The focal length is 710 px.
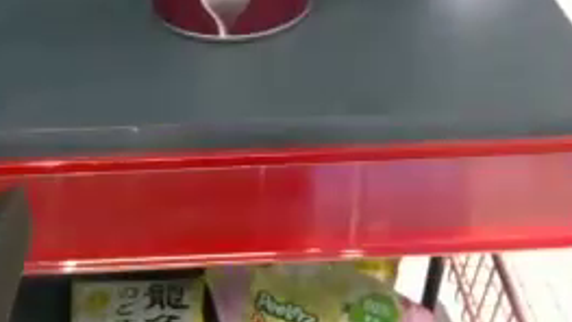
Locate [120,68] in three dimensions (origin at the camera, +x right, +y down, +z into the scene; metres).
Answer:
(-0.069, -0.038, 0.298)

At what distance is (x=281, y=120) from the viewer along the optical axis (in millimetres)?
280

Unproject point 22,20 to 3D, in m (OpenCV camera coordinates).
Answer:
(-0.120, -0.063, 0.324)

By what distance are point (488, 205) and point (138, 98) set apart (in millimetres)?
152

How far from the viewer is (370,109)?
28.8 cm

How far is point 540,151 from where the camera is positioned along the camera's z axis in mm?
298

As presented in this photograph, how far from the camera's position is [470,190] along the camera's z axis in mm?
299

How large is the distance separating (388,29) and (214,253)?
130 millimetres

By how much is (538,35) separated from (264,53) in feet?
0.40

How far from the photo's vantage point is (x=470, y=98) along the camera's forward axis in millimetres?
297

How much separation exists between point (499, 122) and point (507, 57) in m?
0.04

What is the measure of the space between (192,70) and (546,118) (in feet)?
0.48

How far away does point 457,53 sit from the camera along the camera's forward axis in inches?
12.55

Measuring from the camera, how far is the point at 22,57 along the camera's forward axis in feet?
0.98

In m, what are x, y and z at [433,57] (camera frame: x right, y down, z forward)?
(0.063, -0.043, 0.315)

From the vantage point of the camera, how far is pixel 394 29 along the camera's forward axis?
332 millimetres

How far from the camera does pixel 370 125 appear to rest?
28.4cm

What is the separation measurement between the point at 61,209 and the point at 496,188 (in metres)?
0.18
